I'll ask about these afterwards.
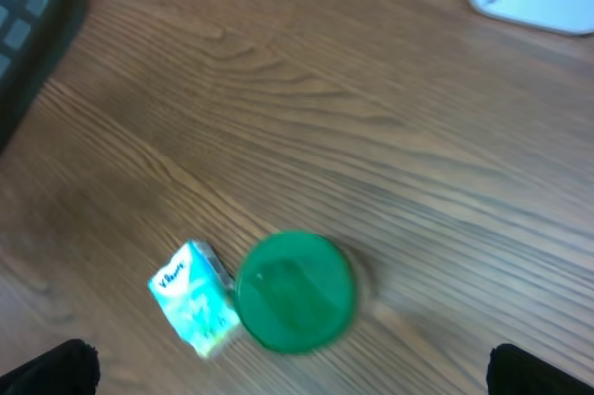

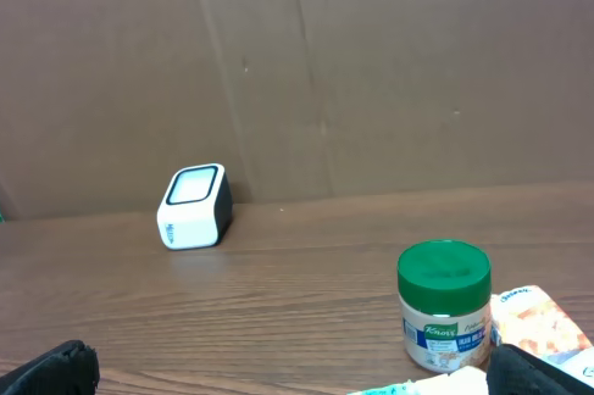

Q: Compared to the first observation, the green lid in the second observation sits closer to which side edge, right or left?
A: right
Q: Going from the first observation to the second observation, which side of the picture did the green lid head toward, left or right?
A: right
